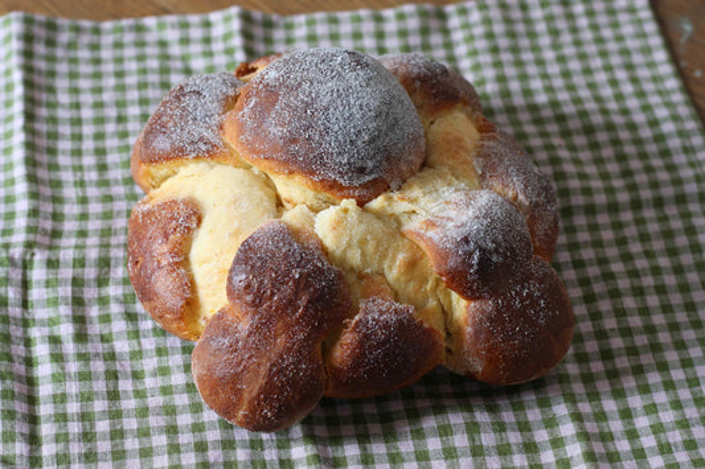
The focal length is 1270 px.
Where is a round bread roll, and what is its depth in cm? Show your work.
Location: (343, 234)
Endpoints: (144, 198), (557, 278)
Apparent size = √((557 − 144)² + (278 − 198)²) = 421 px
Physical size ≈ 20.5 cm
Depth = focal length × physical size ÷ apparent size = 1270 × 20.5 ÷ 421 = 61.8 cm
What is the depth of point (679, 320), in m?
0.701
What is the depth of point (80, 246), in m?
0.704
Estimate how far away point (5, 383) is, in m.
0.647
